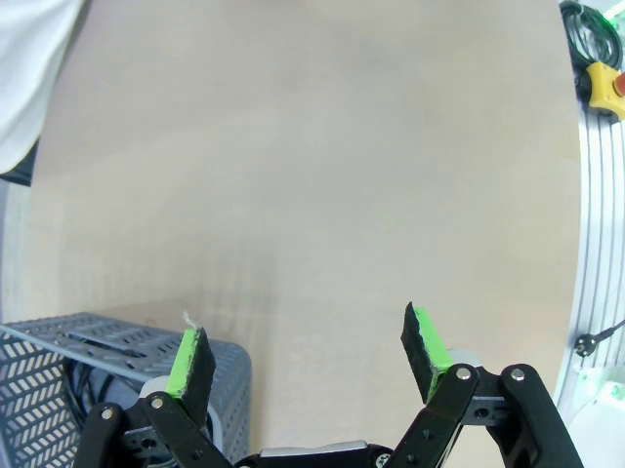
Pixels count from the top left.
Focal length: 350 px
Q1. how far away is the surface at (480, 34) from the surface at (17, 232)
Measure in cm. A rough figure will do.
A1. 187 centimeters

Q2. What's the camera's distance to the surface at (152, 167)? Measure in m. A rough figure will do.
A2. 0.31 meters

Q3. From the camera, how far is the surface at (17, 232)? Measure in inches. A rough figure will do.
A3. 50 inches

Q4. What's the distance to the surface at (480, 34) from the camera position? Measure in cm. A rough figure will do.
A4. 29 centimeters

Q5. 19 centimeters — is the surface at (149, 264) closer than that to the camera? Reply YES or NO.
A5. NO

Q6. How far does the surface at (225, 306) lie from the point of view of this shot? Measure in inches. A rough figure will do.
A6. 12 inches

